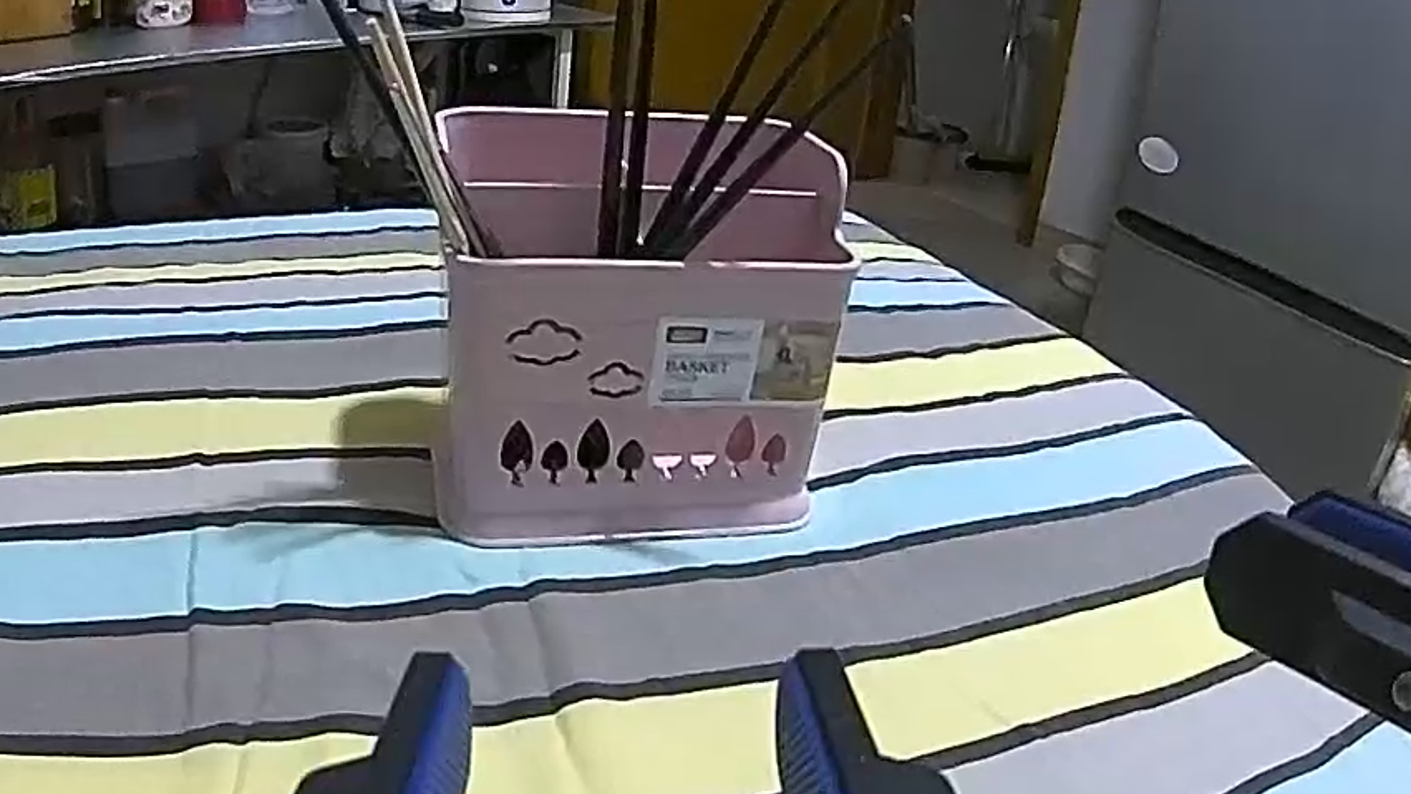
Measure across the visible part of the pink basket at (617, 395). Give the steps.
Real size ~ 13.8 cm
Edges: (447, 325), (839, 333)
Apparent size = sqrt((839 - 447)**2 + (333 - 325)**2) = 392 px
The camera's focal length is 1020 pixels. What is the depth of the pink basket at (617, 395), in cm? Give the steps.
Depth = focal length * real size / apparent size = 1020 * 13.8 / 392 = 35.9 cm
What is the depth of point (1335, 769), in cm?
28.2
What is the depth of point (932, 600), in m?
0.358
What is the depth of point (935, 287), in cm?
62.7
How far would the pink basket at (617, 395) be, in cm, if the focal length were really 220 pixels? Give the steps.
Depth = focal length * real size / apparent size = 220 * 13.8 / 392 = 7.7 cm
